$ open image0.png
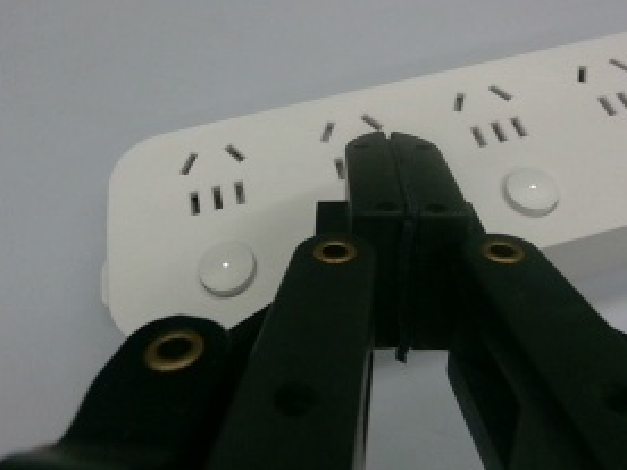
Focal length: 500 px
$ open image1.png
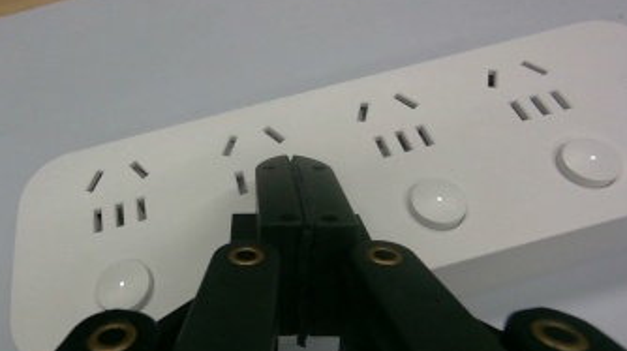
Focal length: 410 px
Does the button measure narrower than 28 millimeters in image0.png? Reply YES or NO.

YES

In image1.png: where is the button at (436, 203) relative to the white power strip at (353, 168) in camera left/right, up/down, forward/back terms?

19 millimeters right; 10 millimeters down; 10 millimeters back

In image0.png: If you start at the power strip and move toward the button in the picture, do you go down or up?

down

